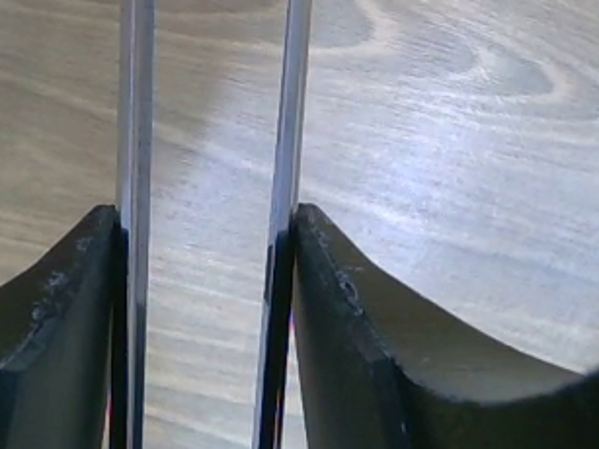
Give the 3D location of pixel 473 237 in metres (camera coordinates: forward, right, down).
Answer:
(0.275, 0.060, 0.004)

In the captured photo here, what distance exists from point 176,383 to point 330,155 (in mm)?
103

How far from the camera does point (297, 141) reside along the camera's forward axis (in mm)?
248

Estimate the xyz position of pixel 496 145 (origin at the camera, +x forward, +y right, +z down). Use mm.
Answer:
(261, 65, -27)

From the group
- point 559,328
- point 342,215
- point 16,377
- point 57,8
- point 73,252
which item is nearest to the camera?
point 16,377

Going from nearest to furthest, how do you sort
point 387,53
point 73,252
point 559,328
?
point 73,252 → point 387,53 → point 559,328

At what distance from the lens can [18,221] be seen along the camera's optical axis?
0.813 ft

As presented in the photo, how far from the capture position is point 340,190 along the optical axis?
0.26m

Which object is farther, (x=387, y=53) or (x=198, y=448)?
(x=198, y=448)

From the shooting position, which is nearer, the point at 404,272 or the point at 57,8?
the point at 57,8

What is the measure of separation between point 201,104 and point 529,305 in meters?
0.14

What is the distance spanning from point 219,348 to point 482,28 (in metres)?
0.14

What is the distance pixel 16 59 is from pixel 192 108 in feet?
0.19

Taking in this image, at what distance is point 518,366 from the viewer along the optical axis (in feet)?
0.26

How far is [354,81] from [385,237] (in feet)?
0.19

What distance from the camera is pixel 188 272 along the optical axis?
26.5 cm

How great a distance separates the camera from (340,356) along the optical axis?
9.4 centimetres

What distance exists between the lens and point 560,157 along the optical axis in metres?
0.27

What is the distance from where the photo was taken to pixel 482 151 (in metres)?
0.26

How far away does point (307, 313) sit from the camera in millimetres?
122

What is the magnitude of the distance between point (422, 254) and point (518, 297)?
41 millimetres

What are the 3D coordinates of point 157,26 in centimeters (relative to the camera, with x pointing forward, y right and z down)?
(22.7, -4.4, -6.1)
